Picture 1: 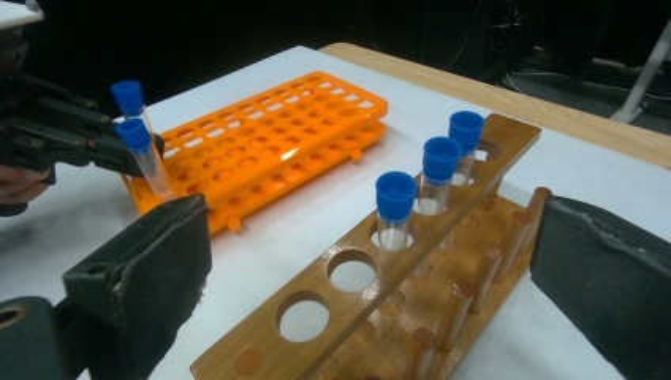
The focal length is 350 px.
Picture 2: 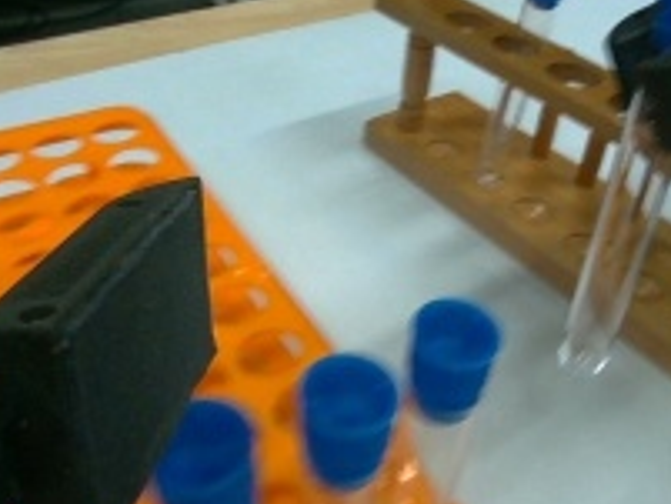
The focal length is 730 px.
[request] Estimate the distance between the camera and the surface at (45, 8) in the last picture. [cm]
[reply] 196.7 centimetres or so.
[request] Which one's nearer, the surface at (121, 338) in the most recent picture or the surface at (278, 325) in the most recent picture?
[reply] The surface at (121, 338) in the most recent picture is in front.
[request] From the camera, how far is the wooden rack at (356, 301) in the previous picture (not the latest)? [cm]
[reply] The depth is 14.5 centimetres.
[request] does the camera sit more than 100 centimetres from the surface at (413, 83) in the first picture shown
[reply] No.
